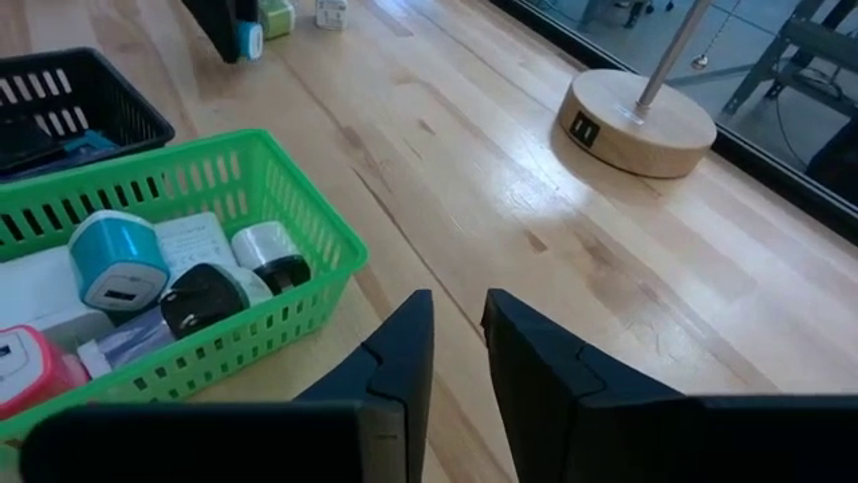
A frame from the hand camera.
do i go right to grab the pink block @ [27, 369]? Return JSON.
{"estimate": false}
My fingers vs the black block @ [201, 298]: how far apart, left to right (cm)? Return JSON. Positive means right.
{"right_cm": -9.7}
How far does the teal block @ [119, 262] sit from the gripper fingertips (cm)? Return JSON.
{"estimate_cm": 15.1}
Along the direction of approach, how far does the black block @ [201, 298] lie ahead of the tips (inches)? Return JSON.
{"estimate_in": 2.1}
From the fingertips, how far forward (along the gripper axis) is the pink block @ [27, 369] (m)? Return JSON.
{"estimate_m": 0.017}
